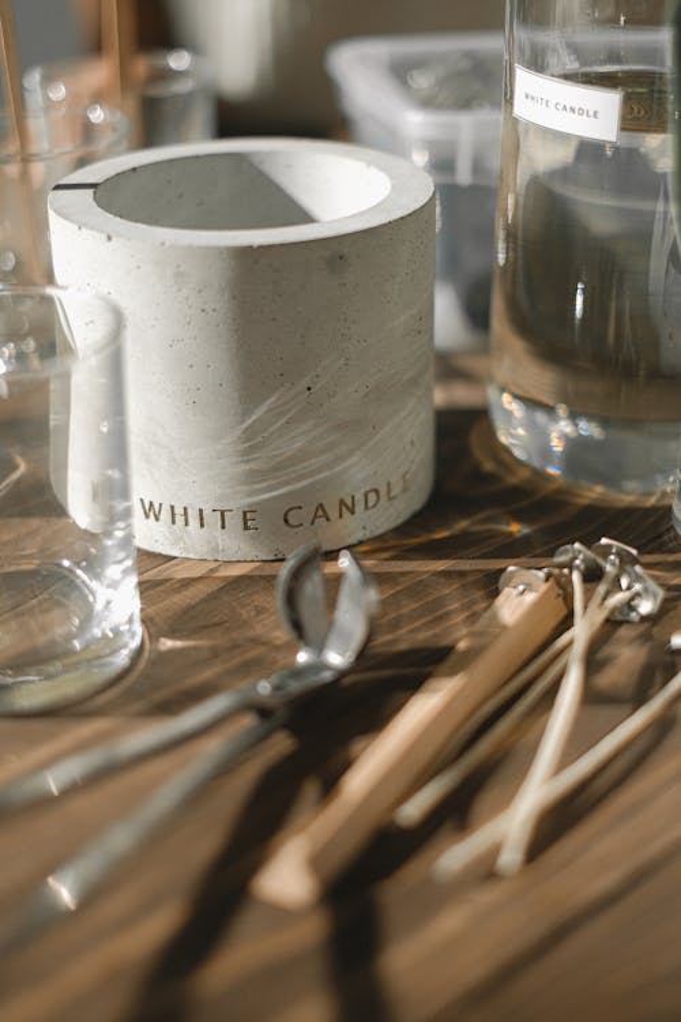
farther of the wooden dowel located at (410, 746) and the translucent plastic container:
the translucent plastic container
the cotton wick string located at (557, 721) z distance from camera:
42.3 centimeters
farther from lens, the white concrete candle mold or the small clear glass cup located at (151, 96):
the small clear glass cup
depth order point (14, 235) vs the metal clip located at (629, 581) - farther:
point (14, 235)
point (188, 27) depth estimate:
90.6 centimeters
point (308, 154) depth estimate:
51.5 centimeters
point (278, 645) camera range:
46.2 centimeters
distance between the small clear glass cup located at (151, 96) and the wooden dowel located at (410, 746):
34.9 centimeters
